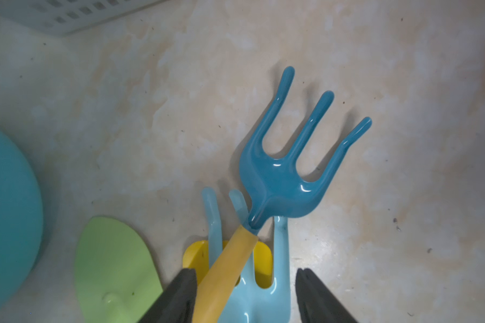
- lateral correction for the white basket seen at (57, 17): left by 12 centimetres
- end effector advance needed to reach the white basket: 9 centimetres
- the white basket vertical alignment error from the tool axis, hand camera: up by 12 centimetres
